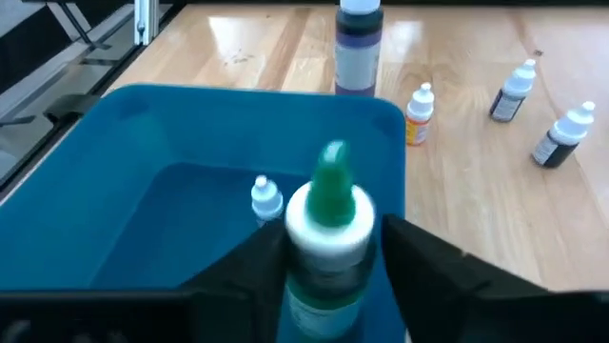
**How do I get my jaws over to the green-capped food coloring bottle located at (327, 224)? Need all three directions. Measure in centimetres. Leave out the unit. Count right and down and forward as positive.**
(-0.5, -1.2, -1.9)

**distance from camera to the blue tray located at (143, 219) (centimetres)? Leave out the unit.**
21.1

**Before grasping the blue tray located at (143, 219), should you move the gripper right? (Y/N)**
N

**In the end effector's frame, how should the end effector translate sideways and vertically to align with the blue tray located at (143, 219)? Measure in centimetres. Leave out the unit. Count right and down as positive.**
(-12.3, 4.8)

